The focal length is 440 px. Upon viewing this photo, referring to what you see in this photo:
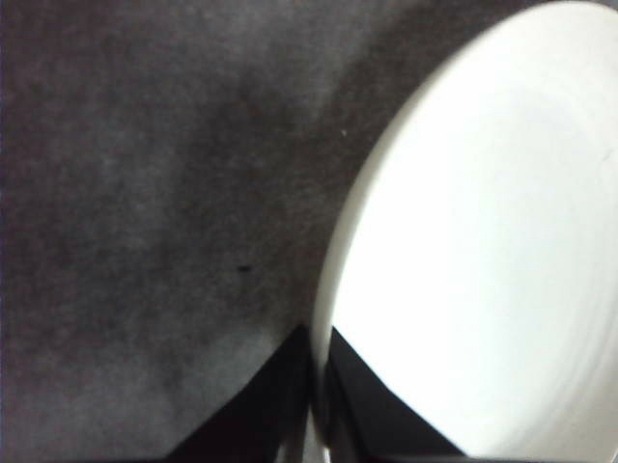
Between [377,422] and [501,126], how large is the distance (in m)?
0.10

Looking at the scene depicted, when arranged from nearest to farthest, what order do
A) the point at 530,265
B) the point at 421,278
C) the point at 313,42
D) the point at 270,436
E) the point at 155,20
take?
the point at 270,436 < the point at 155,20 < the point at 313,42 < the point at 421,278 < the point at 530,265

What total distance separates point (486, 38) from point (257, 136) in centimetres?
7.1

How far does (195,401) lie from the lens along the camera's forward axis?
127 millimetres

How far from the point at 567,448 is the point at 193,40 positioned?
21.9cm

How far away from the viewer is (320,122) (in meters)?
0.12

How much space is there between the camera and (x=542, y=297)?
0.18 m

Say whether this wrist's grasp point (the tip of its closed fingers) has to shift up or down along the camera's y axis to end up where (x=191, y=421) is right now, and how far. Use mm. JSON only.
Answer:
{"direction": "down", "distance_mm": 25}

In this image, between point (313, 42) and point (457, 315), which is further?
point (457, 315)

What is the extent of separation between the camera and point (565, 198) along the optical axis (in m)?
0.17

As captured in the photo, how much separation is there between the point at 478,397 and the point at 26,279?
0.498 feet

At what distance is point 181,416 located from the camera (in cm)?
12.6

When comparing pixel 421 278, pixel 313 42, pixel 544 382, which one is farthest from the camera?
pixel 544 382

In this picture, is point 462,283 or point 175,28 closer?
point 175,28

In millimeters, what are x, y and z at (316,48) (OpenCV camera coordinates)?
(0, -49, 117)

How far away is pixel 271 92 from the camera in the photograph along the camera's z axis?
11.4 centimetres

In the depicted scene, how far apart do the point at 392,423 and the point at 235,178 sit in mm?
71

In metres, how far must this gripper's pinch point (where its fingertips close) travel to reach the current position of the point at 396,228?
0.04

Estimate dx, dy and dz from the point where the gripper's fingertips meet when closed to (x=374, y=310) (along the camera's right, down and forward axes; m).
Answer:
(0.016, -0.007, 0.004)

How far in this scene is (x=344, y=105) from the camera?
12.7 cm

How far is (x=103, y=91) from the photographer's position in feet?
0.31

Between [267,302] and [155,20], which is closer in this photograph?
[155,20]

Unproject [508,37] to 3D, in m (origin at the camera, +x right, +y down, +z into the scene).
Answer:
(0.053, -0.054, 0.122)

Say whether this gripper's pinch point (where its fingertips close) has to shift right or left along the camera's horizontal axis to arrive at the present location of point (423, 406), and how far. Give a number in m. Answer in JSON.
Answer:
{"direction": "right", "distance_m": 0.035}

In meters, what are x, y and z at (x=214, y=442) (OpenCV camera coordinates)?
(-0.016, 0.034, 0.071)

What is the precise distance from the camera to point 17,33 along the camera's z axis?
8.4 cm

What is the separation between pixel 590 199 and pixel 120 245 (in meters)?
0.18
